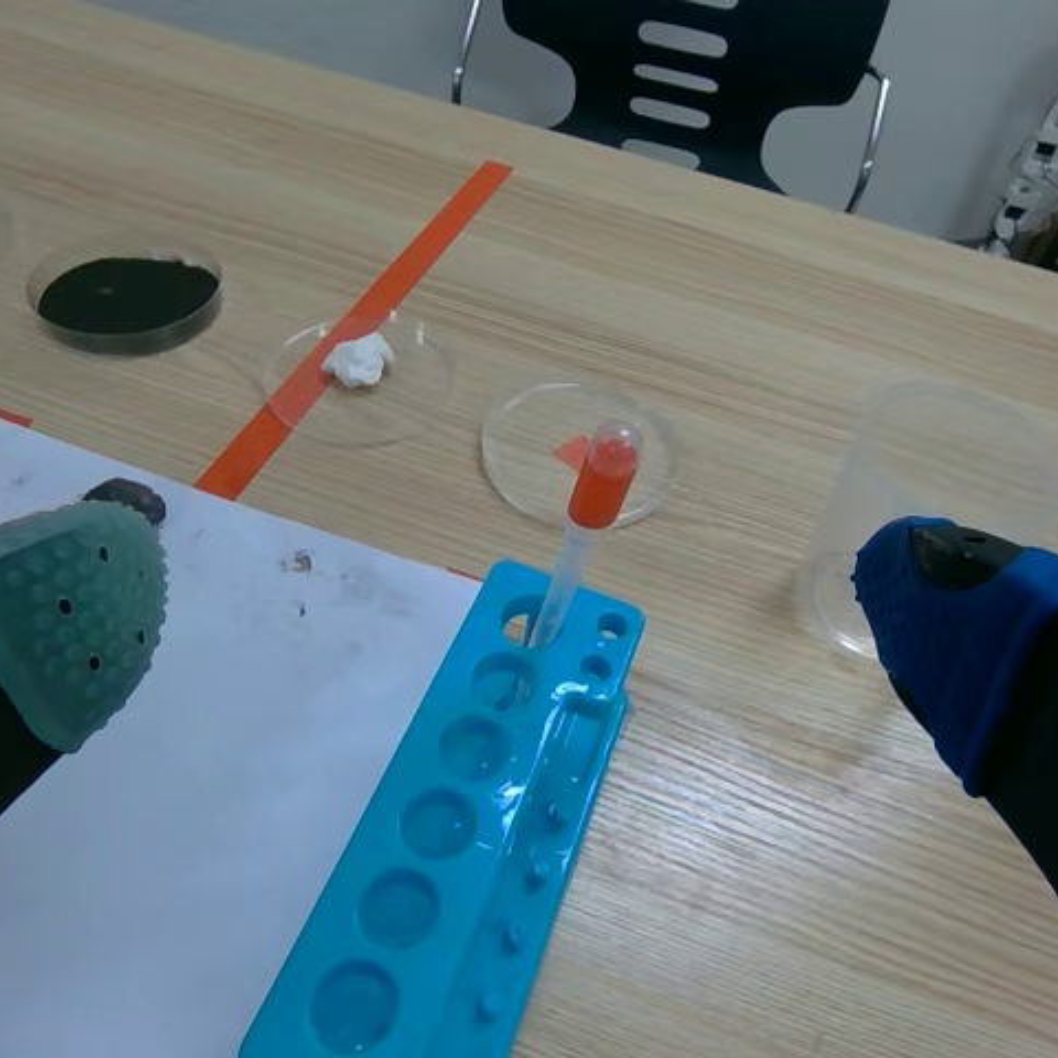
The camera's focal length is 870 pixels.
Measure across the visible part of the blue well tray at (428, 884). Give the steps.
Real size ≈ 6.6 cm
Edges: (371, 797), (563, 898)
Apparent size = √((563 - 371)² + (898 - 797)²) = 217 px
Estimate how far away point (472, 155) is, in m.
0.564
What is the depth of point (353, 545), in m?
0.350
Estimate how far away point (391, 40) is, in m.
1.137
